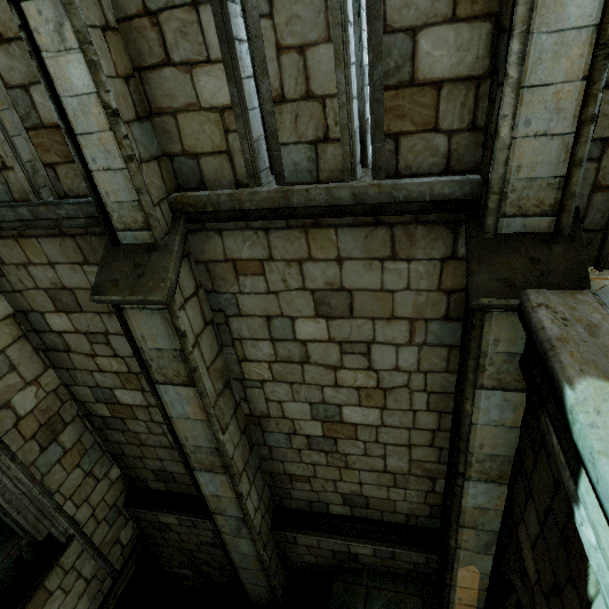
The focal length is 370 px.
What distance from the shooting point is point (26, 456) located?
5.83 meters

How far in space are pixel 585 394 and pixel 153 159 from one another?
13.0ft

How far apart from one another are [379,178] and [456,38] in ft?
3.81

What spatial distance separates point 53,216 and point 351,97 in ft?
11.6

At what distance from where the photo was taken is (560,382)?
6.61 feet

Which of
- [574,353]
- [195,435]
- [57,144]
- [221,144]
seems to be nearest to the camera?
[574,353]

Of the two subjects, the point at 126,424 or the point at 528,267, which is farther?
the point at 126,424

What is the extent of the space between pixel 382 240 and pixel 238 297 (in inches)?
73.9

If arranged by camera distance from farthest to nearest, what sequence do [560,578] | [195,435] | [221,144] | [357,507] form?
[357,507]
[195,435]
[221,144]
[560,578]

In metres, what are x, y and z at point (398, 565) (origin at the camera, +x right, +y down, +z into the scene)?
(1.70, 4.70, 6.47)

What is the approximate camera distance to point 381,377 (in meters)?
4.62

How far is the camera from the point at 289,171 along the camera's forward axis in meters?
3.56

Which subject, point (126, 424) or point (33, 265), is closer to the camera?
point (33, 265)

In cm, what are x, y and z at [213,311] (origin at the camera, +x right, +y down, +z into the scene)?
(-114, 9, 470)

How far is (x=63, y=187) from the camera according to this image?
430cm

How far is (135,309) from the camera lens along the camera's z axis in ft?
13.3

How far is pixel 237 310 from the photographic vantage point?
181 inches

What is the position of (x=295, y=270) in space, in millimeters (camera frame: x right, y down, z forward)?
(-90, -379, 4081)

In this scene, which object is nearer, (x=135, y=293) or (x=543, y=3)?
(x=543, y=3)

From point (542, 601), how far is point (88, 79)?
5715 millimetres

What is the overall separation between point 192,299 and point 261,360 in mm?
1260

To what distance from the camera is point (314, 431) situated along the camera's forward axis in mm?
5517

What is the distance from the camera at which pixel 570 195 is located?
8.78 ft
